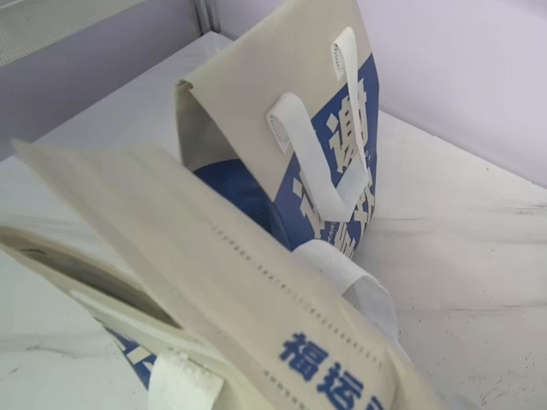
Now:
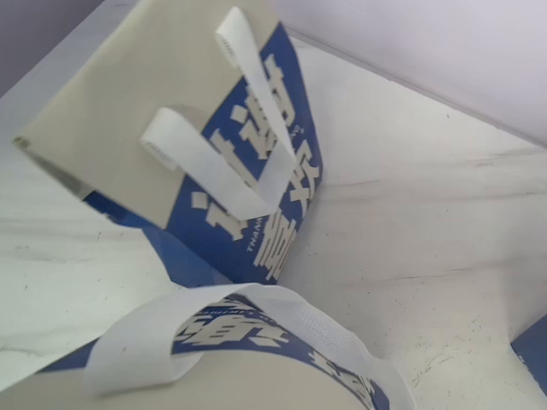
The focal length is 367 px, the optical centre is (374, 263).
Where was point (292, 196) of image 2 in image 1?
[355, 216]
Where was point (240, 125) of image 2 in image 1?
[331, 134]
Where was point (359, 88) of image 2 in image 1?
[405, 139]
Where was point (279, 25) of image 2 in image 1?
[371, 57]
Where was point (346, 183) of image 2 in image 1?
[395, 218]
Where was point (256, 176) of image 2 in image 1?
[337, 184]
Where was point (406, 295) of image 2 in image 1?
[457, 326]
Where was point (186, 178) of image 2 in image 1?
[293, 161]
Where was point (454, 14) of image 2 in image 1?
[500, 80]
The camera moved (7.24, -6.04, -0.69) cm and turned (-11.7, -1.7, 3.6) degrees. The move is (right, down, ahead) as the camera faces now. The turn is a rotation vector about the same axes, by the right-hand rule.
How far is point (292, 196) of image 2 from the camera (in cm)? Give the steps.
Match in image 1: (355, 216)
Lens distortion: small
With the camera's turn undone = (355, 216) rotated by (11.7, 1.7, -3.6) degrees = (360, 138)
Disparity in x = 360 - 292 = 68 px
Pixels from centre = 360 - 374 = -14 px
Depth = (focal length * move right - pixels from centre * move ahead) / disparity = (367 * 7.24 - (-14) * (-0.69)) / 68 = (2657.08 - 9.66) / 68 = 2647.42 / 68 = 38.9 cm
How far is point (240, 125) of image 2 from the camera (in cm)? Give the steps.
Match in image 1: (331, 134)
Lens distortion: small, but non-square pixels can throw off triangulation
Estimated depth: about 29.6 cm
